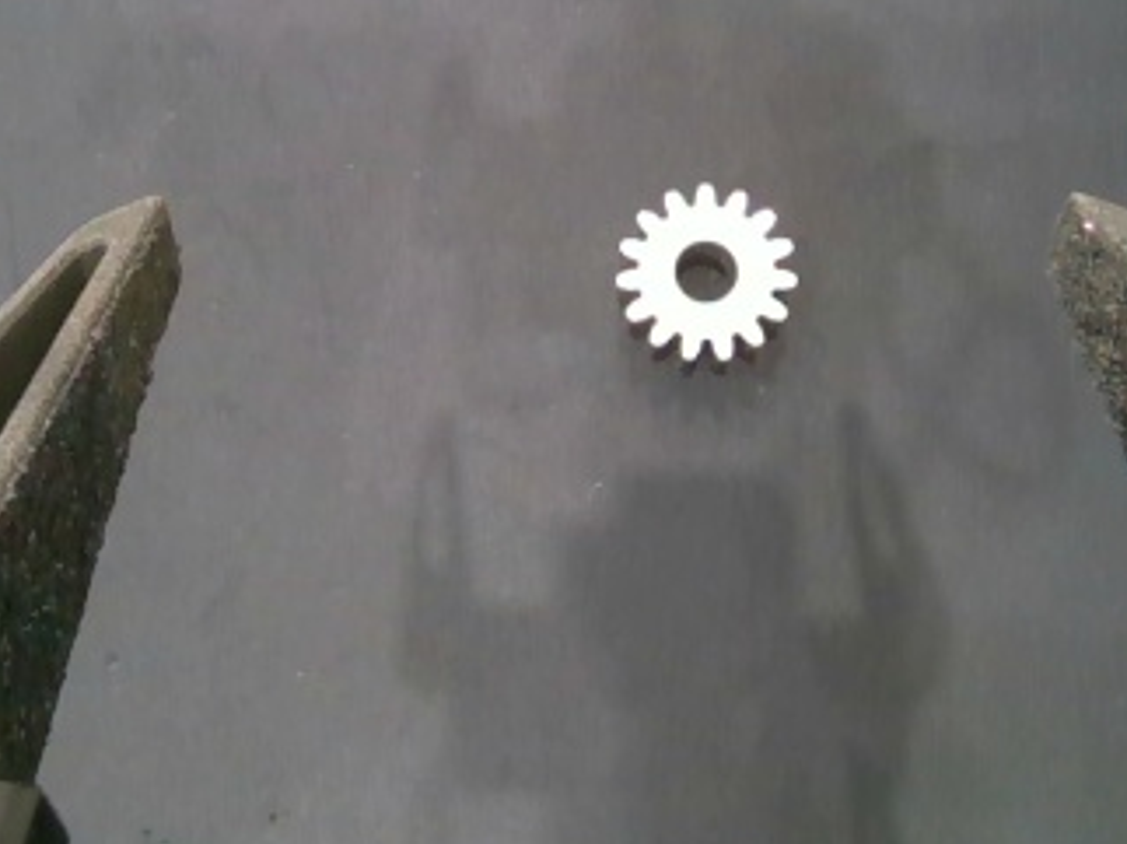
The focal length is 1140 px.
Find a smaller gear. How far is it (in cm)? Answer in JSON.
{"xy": [708, 278], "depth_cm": 28.4}
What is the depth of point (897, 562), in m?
0.277
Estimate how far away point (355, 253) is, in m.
0.304
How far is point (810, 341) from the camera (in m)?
0.288
